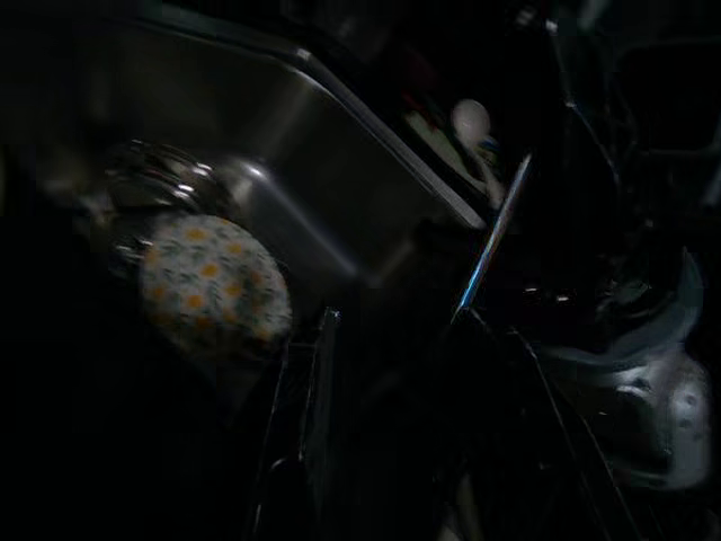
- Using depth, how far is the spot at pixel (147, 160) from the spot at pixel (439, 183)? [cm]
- 36.9 cm.
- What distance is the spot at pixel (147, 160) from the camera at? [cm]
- 49.9 cm.
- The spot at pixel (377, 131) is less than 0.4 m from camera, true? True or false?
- False.
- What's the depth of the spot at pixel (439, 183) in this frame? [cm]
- 63.4 cm.
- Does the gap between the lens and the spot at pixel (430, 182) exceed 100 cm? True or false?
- False.
